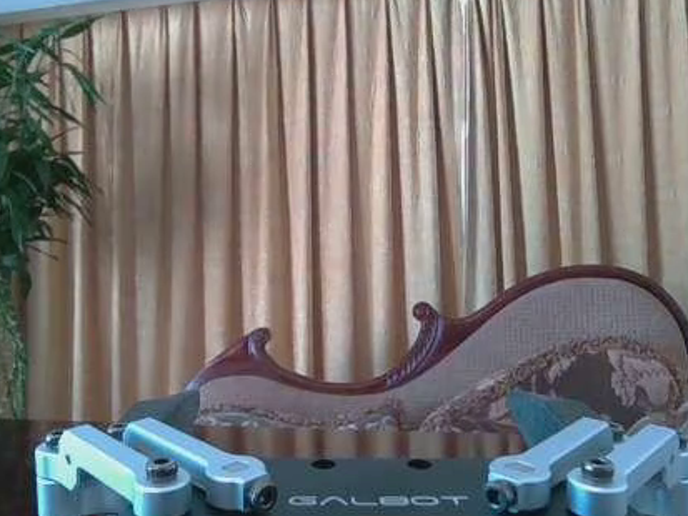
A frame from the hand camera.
(1) the camera and the spot at pixel (84,125) less than 5 m apart?
Solution: yes
(2) the camera and the spot at pixel (112,313) less than 7 m apart?
Solution: yes
(3) the camera and the spot at pixel (600,74) less than 2 m apart?
Solution: no
(4) the camera and the spot at pixel (285,322) less than 1 m apart?
Solution: no
(5) the camera and the spot at pixel (572,90) less than 1 m apart?
Solution: no
(6) the camera and the spot at pixel (140,188) less than 6 m apart?
Solution: yes
